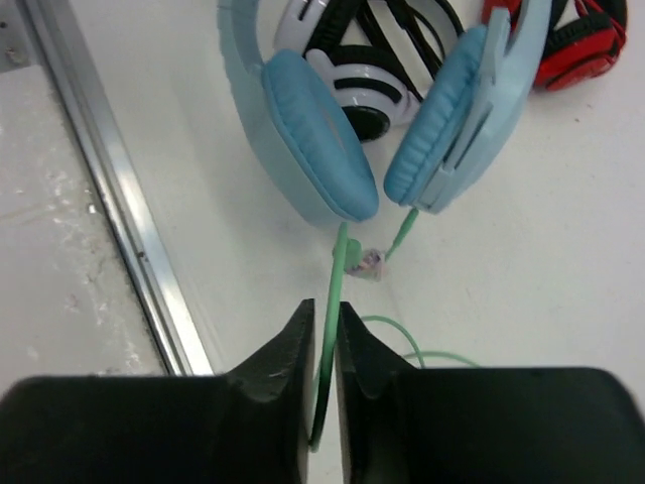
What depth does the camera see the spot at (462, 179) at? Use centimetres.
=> 22.1cm
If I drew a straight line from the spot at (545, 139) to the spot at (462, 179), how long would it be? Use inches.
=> 12.3in
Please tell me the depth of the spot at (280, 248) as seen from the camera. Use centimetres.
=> 39.3cm
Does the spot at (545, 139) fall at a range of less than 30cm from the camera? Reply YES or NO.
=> NO
